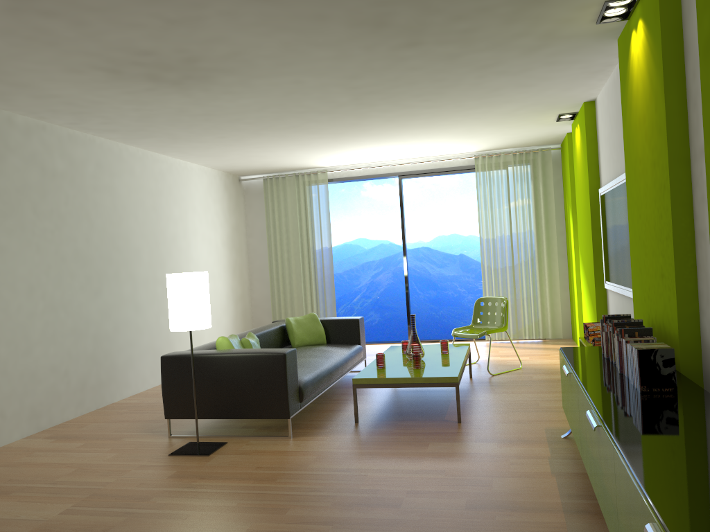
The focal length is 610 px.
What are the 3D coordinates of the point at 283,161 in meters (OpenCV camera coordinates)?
(-0.96, -1.40, 8.20)

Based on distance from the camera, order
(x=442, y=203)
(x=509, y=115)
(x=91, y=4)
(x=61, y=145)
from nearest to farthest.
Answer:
(x=91, y=4)
(x=61, y=145)
(x=509, y=115)
(x=442, y=203)

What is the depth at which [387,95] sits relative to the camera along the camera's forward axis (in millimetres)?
5237

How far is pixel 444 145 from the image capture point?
777 cm

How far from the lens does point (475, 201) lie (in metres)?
14.7

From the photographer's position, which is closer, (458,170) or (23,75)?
(23,75)

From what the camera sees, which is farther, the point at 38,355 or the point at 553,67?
the point at 38,355

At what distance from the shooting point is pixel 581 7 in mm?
3571

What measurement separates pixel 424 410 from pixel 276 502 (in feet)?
6.55

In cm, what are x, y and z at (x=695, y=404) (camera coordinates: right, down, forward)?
(139, 56, 251)

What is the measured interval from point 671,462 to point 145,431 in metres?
4.06

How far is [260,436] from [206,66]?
8.67 ft

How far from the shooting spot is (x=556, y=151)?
836 centimetres

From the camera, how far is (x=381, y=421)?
4.74 meters

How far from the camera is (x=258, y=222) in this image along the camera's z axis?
9.39 meters

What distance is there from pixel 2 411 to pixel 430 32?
420 centimetres

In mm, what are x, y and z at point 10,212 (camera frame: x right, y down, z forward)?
(-2767, -431, 4932)

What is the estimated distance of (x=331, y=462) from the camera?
12.6ft

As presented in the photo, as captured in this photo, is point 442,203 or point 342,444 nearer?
point 342,444

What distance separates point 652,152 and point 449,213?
11.5 m

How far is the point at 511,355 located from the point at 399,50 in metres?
4.36

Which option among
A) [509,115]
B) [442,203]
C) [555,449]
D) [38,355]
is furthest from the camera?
[442,203]

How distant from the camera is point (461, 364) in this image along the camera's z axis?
5.05 m
